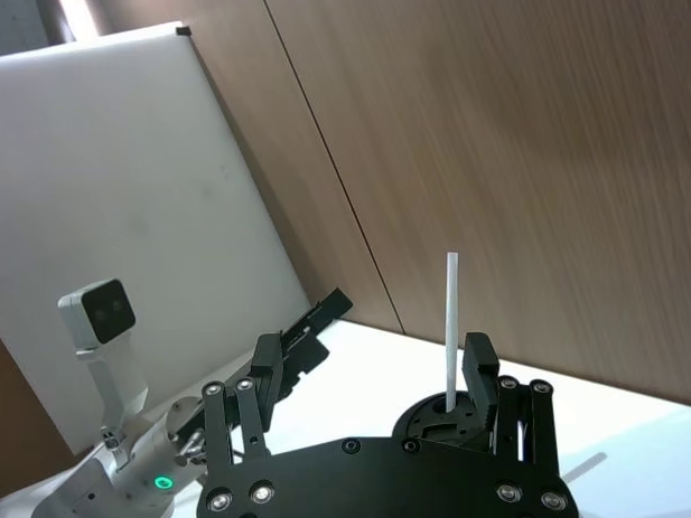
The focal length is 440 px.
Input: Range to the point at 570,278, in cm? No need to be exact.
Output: approximately 35 centimeters
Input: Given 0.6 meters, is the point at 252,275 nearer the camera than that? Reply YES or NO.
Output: NO
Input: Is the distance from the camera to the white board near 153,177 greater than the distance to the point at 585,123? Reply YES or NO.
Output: YES
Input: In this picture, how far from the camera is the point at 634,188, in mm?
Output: approximately 277 millimeters
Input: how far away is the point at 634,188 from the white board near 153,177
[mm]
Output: approximately 665 millimeters
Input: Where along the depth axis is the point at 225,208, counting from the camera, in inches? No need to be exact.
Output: approximately 30 inches
